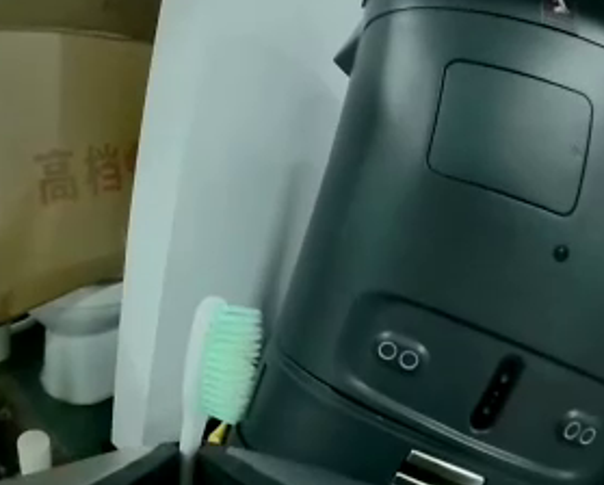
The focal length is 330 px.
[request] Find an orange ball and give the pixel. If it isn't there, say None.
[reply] None
